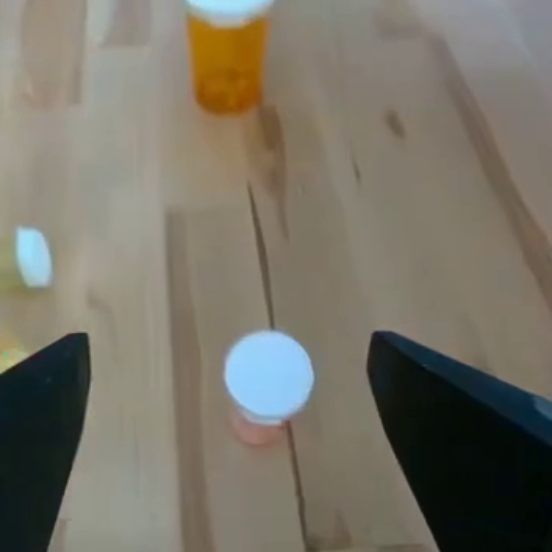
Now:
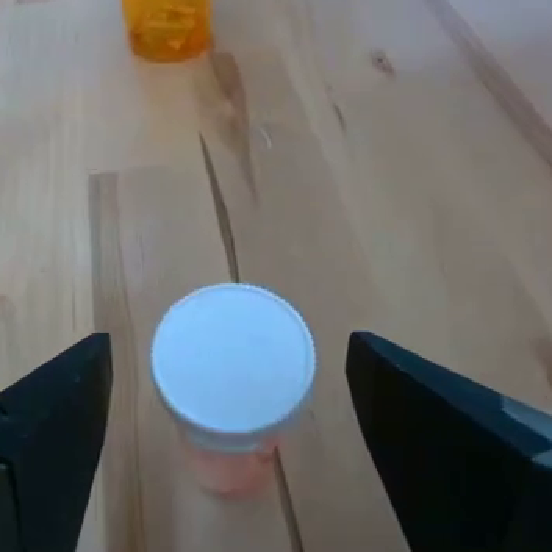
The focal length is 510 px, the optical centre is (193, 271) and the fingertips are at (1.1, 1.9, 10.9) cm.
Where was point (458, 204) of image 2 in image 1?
[437, 250]
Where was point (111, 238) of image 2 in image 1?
[181, 264]
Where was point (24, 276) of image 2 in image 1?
[118, 288]
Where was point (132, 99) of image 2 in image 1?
[196, 146]
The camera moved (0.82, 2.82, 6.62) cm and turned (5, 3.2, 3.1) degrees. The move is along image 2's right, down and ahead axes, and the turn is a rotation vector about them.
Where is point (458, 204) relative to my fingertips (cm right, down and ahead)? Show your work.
Same point in image 1: (437, 250)
Lens distortion: small
Without the rotation = (437, 250) rotated by (-5, -3.2, -3.1) degrees = (402, 282)
Disparity in y = 282 − 204 = 78 px
Pixels from centre = 282 − 271 = 11 px
Depth = (focal length × move down − pixels from centre × move ahead) ÷ disparity = (510 × 2.82 − 11 × 6.62) ÷ 78 = (1438.2 − 72.82) ÷ 78 = 1365.38 ÷ 78 = 17.5 cm
Right of the camera = (x − centre x) × depth ÷ focal length = (458 − 193) × 17.5 ÷ 510 = 9.1 cm
Down from the camera = (y − centre y) × depth ÷ focal length = (204 − 271) × 17.5 ÷ 510 = -2.3 cm
From the fingertips = (right, down, depth) − fingertips = (9.1, -2.3, 17.5) − (1.1, 1.9, 10.9) = (8.0, -4.2, 6.6) cm
Between the fingers? no
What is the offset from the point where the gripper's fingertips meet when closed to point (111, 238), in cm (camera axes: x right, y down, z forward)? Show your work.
Same point in image 1: (181, 264)
Lens distortion: small
Without the rotation = (181, 264) rotated by (-5, -3.2, -3.1) degrees = (153, 310)
Disparity in y = 310 − 238 = 72 px
Pixels from centre = 310 − 271 = 39 px
Depth = (focal length × move down − pixels from centre × move ahead) ÷ disparity = (510 × 2.82 − 39 × 6.62) ÷ 72 = (1438.2 − 258.18) ÷ 72 = 1180.02 ÷ 72 = 16.4 cm
Right of the camera = (x − centre x) × depth ÷ focal length = (111 − 193) × 16.4 ÷ 510 = -2.6 cm
Down from the camera = (y − centre y) × depth ÷ focal length = (238 − 271) × 16.4 ÷ 510 = -1.1 cm
From the fingertips = (right, down, depth) − fingertips = (-2.6, -1.1, 16.4) − (1.1, 1.9, 10.9) = (-3.7, -3.0, 5.5) cm
Between the fingers? no
